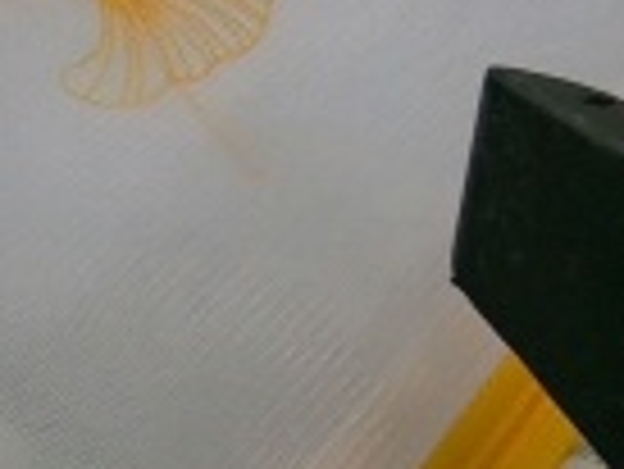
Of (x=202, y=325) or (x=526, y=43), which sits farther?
(x=526, y=43)

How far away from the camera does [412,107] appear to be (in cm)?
14.9

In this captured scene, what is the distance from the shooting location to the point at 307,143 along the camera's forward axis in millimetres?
141

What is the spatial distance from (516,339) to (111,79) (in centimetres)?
6.4

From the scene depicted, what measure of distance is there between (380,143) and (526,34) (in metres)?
0.034

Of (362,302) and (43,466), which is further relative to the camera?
(362,302)

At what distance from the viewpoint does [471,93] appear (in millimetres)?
154

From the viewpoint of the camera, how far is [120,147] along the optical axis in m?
0.131

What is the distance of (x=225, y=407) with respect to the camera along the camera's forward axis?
0.121m

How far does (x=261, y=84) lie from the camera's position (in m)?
0.143

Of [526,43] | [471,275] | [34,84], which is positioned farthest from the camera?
[526,43]

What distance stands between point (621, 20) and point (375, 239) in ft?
0.200

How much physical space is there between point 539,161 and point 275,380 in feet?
0.143

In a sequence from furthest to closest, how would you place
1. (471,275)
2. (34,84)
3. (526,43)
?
(526,43) > (34,84) > (471,275)

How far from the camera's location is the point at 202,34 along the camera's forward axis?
143mm

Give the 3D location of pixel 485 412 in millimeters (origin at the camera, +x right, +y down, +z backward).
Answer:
(20, 21, -130)

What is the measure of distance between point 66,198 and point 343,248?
0.121 feet

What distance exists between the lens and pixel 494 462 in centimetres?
12.7

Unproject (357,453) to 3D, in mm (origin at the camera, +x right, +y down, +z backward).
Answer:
(4, 26, -124)

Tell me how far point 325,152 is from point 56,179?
38 mm

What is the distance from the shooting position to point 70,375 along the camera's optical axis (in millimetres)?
116

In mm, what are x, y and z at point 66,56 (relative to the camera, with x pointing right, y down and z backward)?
(-34, -25, -135)
